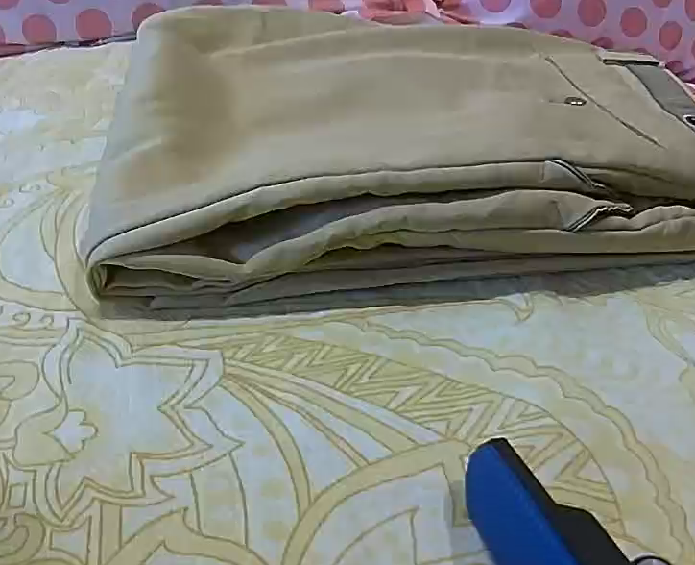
Looking at the point at (119,62) and the point at (599,120), the one further back is the point at (119,62).
The estimated depth of the point at (574,15) from the camera is 453 mm.
In this image, the depth of the point at (246,272) is roughly 155 mm.
Between the point at (246,272) and the point at (628,270), the distance is 139 mm.
Of the point at (628,270) and the point at (5,545), the more distant from the viewpoint is the point at (628,270).
The point at (222,341) is at a depth of 150 mm.
